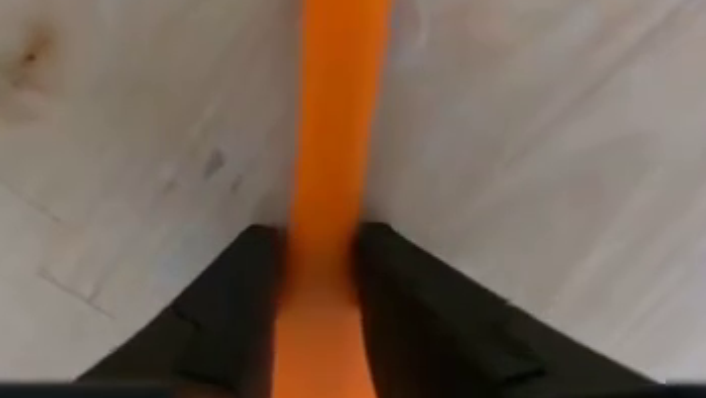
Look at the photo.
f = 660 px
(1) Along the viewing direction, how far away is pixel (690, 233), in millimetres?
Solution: approximately 114 mm
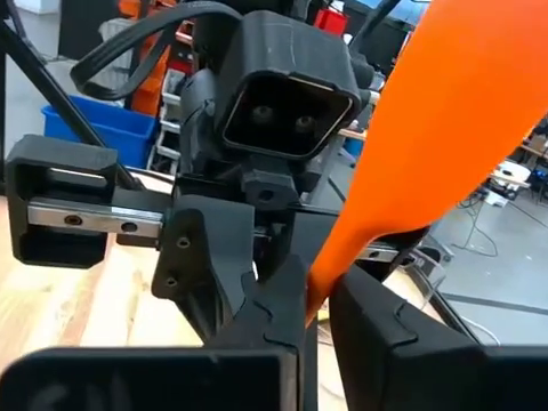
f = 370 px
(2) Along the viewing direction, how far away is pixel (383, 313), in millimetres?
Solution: approximately 69 mm
